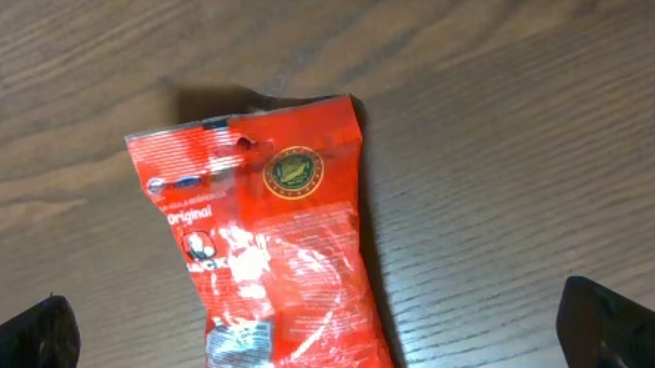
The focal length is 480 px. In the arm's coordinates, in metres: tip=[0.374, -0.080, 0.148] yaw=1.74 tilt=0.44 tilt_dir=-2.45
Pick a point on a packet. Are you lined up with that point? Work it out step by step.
Packet: at (247, 176)
Going straight down, the gripper lands at: (375, 206)
Offset right in the picture ≈ -0.058 m
Offset up in the picture ≈ 0.017 m
Picture right, in the arm's axes = (cos(yaw), sin(yaw)) = (cos(1.74), sin(1.74)) = (-0.168, 0.986)
Picture up, in the arm's axes = (-sin(yaw), cos(yaw)) = (-0.986, -0.168)
Move = offset right * picture right + offset up * picture up = -0.058 * (-0.168, 0.986) + 0.017 * (-0.986, -0.168) = (-0.007, -0.060) m
New position = tip + move = (0.374, -0.080) + (-0.007, -0.060) = (0.367, -0.140) m
Distance to move = sqrt((-0.007)^2 + (-0.060)^2) = 0.060 m
Lined up (within 0.02 m)? 0.060 >= 0.02, so no
